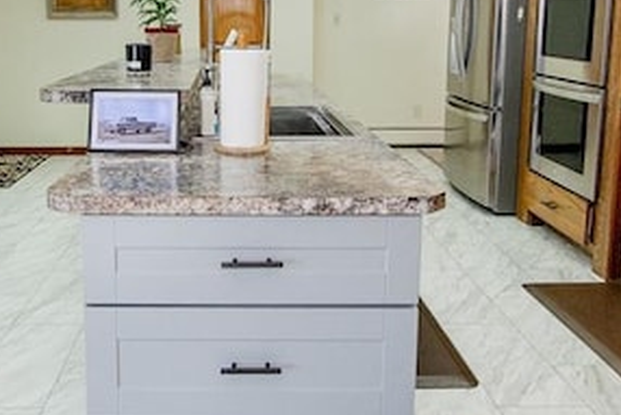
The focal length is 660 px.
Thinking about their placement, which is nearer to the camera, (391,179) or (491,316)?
(391,179)

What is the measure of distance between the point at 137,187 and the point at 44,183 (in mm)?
3842

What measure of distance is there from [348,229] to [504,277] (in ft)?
7.52

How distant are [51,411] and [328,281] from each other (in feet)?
4.11

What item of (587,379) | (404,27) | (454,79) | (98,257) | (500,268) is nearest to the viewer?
(98,257)

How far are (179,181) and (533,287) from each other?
2.42m

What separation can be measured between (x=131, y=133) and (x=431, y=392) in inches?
56.1

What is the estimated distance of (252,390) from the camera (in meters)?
1.58

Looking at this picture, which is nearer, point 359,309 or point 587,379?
point 359,309

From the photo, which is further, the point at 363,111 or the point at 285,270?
the point at 363,111

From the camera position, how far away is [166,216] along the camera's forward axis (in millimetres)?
1428

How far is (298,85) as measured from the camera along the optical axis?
3263 millimetres

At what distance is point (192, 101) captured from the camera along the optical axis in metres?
1.98

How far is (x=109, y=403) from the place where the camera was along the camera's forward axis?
154 centimetres

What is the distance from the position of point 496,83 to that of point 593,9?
889mm

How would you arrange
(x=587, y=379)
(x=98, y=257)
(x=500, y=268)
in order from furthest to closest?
1. (x=500, y=268)
2. (x=587, y=379)
3. (x=98, y=257)

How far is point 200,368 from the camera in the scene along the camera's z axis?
61.1 inches

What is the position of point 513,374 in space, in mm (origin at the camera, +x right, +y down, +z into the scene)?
(717, 591, 2669)

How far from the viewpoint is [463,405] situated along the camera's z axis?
8.02ft

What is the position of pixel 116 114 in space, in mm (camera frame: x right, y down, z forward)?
(-549, -262, 1780)

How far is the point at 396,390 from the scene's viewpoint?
1.63 m

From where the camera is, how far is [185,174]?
1573 millimetres

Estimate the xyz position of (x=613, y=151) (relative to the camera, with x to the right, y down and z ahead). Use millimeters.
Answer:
(1477, -306, 3542)
